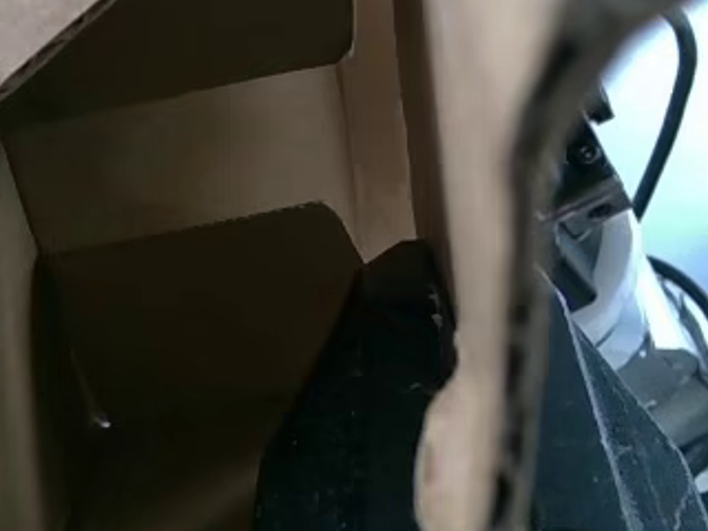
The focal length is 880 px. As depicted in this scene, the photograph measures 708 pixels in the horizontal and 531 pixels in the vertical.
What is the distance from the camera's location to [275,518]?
6.5cm

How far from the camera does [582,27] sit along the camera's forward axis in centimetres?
6.5

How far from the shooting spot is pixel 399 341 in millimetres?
77

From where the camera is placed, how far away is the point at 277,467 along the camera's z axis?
0.224 feet

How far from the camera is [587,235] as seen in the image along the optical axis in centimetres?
24.0

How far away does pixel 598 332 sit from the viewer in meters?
0.266
